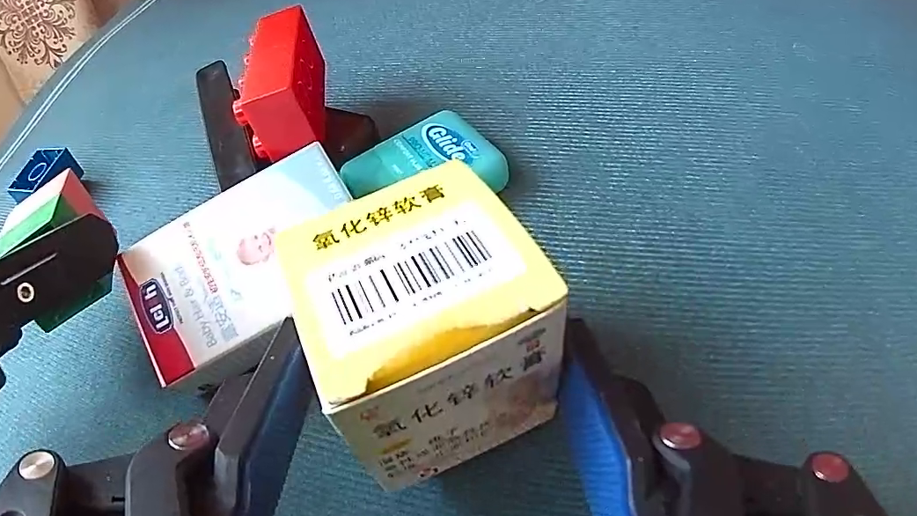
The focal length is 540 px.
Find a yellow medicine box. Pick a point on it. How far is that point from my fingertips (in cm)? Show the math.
Where the fingertips would meet: pixel (436, 342), depth ≈ 12.9 cm
Yellow medicine box: pixel (425, 299), depth ≈ 9.3 cm
Ahead = object depth − fingertip depth = 9.3 − 12.9 = -3.6 cm
Right of the fingertips ≈ -0.2 cm
Down from the fingertips ≈ -1.8 cm
Straight-line distance = √(ahead² + right² + down²) = √((-3.6)² + (-0.2)² + (-1.8)²) = 4.0 cm
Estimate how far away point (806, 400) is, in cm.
11.0
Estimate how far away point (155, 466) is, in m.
0.065
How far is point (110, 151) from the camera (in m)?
0.261
